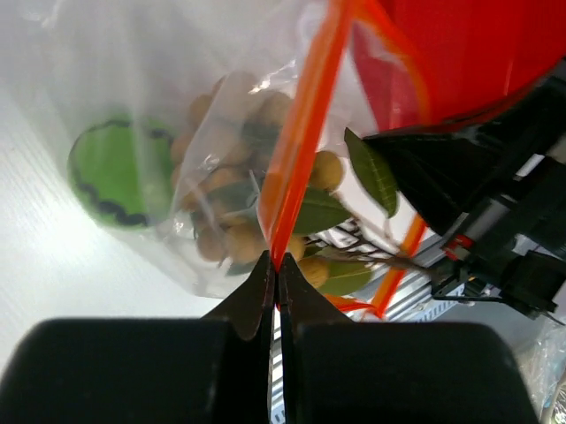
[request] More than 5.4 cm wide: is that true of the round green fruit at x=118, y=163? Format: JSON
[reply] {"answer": true}
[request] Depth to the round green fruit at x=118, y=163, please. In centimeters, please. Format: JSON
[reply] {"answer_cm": 28.1}
